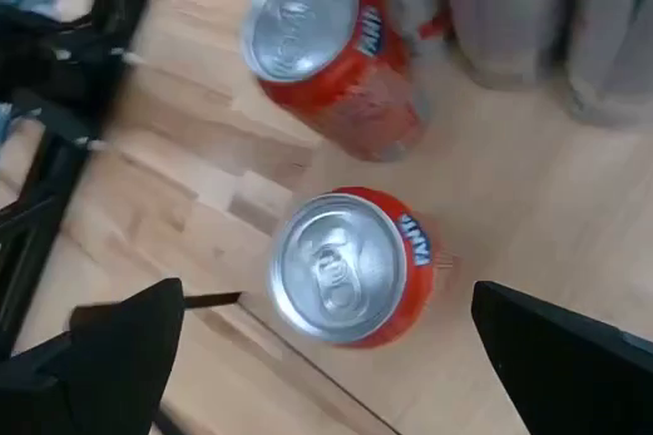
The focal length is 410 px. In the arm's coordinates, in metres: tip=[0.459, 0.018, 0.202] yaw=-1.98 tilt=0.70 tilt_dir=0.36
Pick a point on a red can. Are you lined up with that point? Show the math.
Red can: at (349, 270)
Going straight down, the gripper lands at: (388, 290)
Error right in the image ≈ -0.014 m
Error up in the image ≈ 0.007 m
Image right, in the arm's axes = (cos(yaw), sin(yaw)) = (cos(-1.98), sin(-1.98)) = (-0.398, -0.917)
Image up, in the arm's axes = (-sin(yaw), cos(yaw)) = (0.917, -0.398)
Move = error right × image right + error up × image up = -0.014 × (-0.398, -0.917) + 0.007 × (0.917, -0.398) = (0.012, 0.010) m
Goal = tip + move = (0.459, 0.018) + (0.012, 0.010) = (0.471, 0.028) m
Distance to move = √(0.012² + 0.010²) = 0.016 m
Lined up (within 0.02 m)? 0.016 < 0.02, so yes
